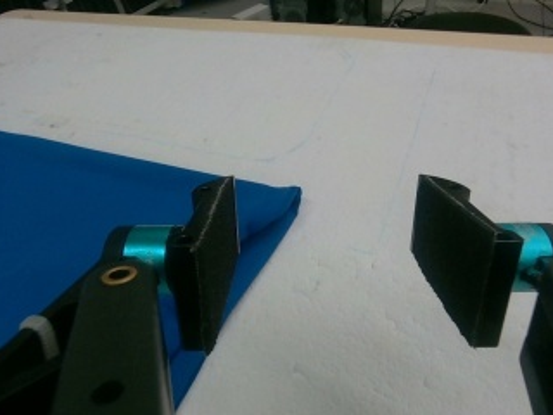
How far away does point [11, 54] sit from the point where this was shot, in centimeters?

Roughly 48.3 cm.

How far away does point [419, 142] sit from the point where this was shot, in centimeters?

Point [419, 142] sits about 25.1 cm away.

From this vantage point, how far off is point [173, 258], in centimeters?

Estimated at 7.7 cm.

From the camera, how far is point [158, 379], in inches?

Depth: 2.0 in.

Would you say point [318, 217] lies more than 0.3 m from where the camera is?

no

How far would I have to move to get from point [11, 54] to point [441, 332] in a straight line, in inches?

About 22.7 in.

